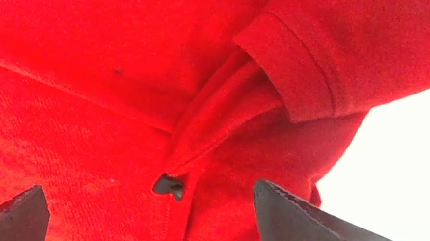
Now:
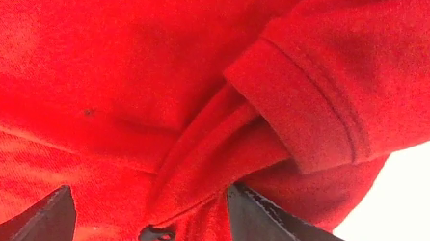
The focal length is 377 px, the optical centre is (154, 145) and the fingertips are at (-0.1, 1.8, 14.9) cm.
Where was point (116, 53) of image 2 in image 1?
[146, 23]
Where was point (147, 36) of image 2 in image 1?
[173, 9]
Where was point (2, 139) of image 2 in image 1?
[40, 96]
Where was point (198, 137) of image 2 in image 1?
[209, 92]
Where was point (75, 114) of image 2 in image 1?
[106, 74]
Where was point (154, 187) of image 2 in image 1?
[169, 143]
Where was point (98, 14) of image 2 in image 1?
out of view
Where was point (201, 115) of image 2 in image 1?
[212, 78]
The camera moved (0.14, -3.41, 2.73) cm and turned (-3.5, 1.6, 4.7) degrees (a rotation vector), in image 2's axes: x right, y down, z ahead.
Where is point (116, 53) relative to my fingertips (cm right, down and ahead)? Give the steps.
Match in image 1: (146, 23)
Lens distortion: small
With the camera's turn undone = (146, 23) rotated by (3.5, -1.6, -4.7) degrees = (124, -2)
Shift in y = -2 - 53 = -55 px
Pixels from centre = -2 - 145 = -147 px
Depth = (focal length * move down - pixels from centre * move ahead) / shift = (377 * (-3.41) - (-147) * 2.73) / (-55) = (-1285.57 - (-401.31)) / (-55) = -884.26 / (-55) = 16.1 cm
Right of the camera = (x - centre x) * depth / focal length = (116 - 154) * 16.1 / 377 = -1.6 cm
Down from the camera = (y - centre y) * depth / focal length = (53 - 145) * 16.1 / 377 = -3.9 cm
From the fingertips = (right, down, depth) - fingertips = (-1.6, -3.9, 16.1) - (-0.1, 1.8, 14.9) = (-1.5, -5.7, 1.2) cm
If I closed now, would that point be between the fingertips? no
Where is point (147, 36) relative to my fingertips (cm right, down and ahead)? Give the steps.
Match in image 1: (173, 9)
Lens distortion: small
With the camera's turn undone = (173, 9) rotated by (3.5, -1.6, -4.7) degrees = (150, -18)
Shift in y = -18 - 36 = -54 px
Pixels from centre = -18 - 145 = -163 px
Depth = (focal length * move down - pixels from centre * move ahead) / shift = (377 * (-3.41) - (-163) * 2.73) / (-54) = (-1285.57 - (-444.99)) / (-54) = -840.58 / (-54) = 15.6 cm
Right of the camera = (x - centre x) * depth / focal length = (147 - 154) * 15.6 / 377 = -0.3 cm
Down from the camera = (y - centre y) * depth / focal length = (36 - 145) * 15.6 / 377 = -4.5 cm
From the fingertips = (right, down, depth) - fingertips = (-0.3, -4.5, 15.6) - (-0.1, 1.8, 14.9) = (-0.2, -6.3, 0.7) cm
If I closed now, would that point be between the fingertips? no
